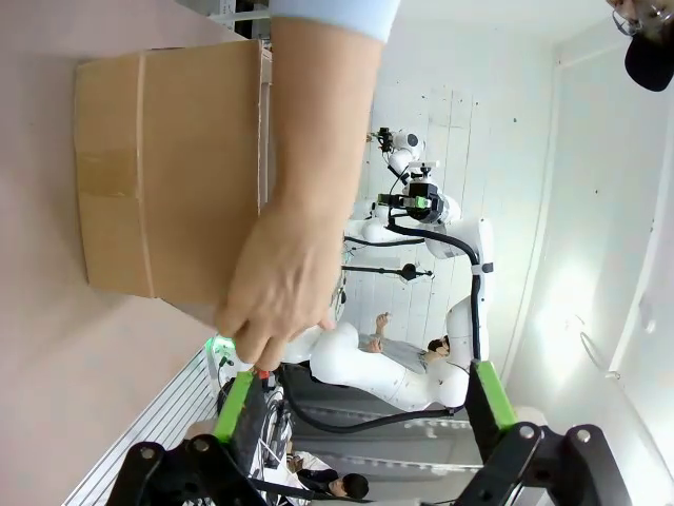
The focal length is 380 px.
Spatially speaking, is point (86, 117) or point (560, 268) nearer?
point (86, 117)

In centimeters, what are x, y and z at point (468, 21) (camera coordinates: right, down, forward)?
(87.9, -178.4, 221.1)

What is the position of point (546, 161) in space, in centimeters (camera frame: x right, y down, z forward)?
(158.5, -86.8, 262.9)

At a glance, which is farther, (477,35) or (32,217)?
(477,35)

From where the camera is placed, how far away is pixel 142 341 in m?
0.487

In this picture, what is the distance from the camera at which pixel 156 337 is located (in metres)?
0.521

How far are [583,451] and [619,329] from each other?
2.171 metres

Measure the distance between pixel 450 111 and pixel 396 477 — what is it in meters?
2.937

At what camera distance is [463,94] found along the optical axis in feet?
8.502

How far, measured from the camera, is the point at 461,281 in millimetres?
3139

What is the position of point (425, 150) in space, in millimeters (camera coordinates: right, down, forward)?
(632, -948, 2814)

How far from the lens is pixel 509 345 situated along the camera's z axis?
10.644 feet

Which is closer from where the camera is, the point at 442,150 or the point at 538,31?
the point at 538,31

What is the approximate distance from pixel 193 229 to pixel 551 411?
2837 millimetres

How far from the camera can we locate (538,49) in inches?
90.92

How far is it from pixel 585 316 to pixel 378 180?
1825 mm

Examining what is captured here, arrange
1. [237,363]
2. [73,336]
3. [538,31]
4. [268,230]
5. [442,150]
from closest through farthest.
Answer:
[268,230] → [73,336] → [237,363] → [538,31] → [442,150]

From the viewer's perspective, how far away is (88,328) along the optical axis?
14.77 inches

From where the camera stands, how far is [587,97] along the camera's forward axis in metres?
1.981

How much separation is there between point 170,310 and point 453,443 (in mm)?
3085

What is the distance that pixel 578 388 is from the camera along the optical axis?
6.717ft

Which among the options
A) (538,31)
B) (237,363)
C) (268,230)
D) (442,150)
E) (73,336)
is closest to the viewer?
(268,230)

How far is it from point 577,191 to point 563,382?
51.75 inches
